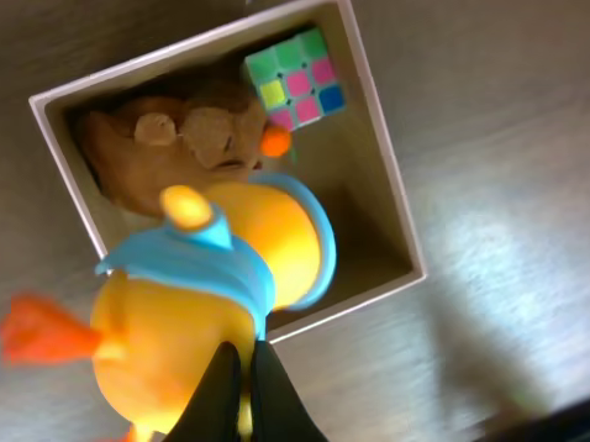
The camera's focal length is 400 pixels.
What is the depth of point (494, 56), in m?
0.350
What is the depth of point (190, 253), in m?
0.109
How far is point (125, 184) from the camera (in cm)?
25.4
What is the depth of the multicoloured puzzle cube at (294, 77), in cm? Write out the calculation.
Physical span ≈ 5.6 cm
Edge pixels: (280, 43), (313, 121)
Span in pixels = √((313 − 280)² + (121 − 43)²) = 85 px
Distance = focal length × physical span / span in pixels = 400 × 5.6 / 85 = 26.4 cm
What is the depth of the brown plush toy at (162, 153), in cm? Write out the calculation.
Physical span ≈ 11.2 cm
Edge pixels: (96, 173), (264, 124)
Span in pixels = √((264 − 96)² + (173 − 124)²) = 175 px
Distance = focal length × physical span / span in pixels = 400 × 11.2 / 175 = 25.6 cm
